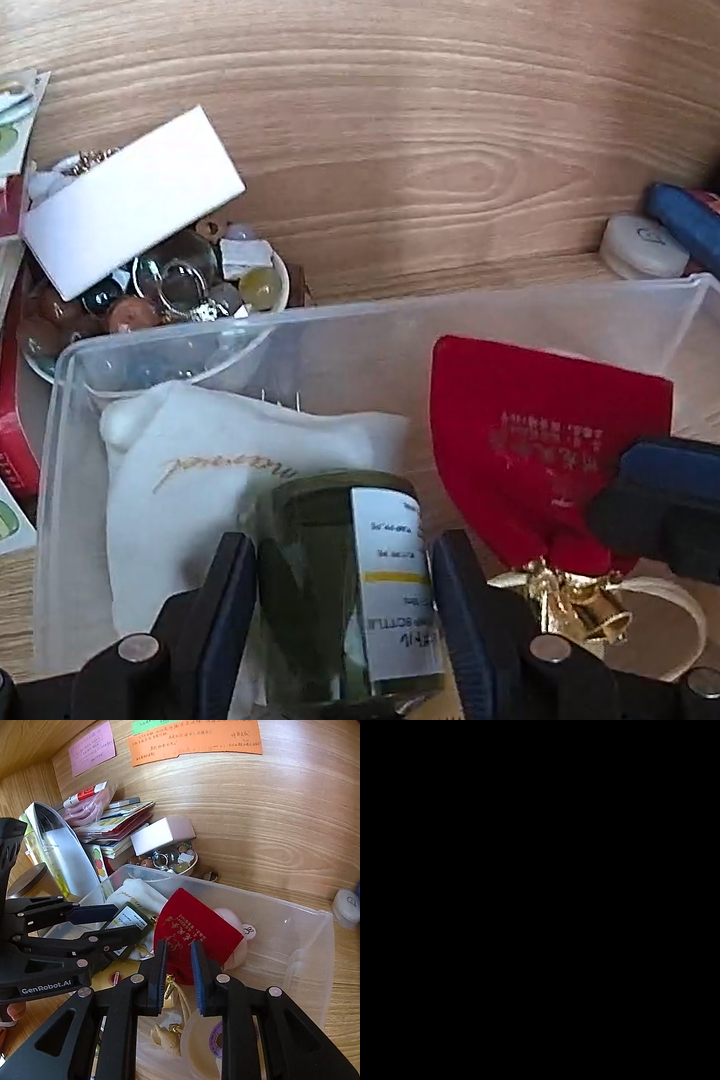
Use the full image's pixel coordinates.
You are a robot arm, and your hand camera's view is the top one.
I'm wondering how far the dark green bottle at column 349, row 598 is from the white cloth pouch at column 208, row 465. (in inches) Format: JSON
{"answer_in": 2.0}
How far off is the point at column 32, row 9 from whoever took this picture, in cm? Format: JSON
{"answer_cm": 14.9}
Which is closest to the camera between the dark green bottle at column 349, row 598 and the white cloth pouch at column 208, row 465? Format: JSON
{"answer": "dark green bottle"}
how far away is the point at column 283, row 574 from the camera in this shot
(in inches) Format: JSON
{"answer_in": 4.2}
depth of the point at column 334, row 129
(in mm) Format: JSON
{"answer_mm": 242}
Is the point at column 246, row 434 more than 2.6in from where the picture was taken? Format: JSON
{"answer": true}
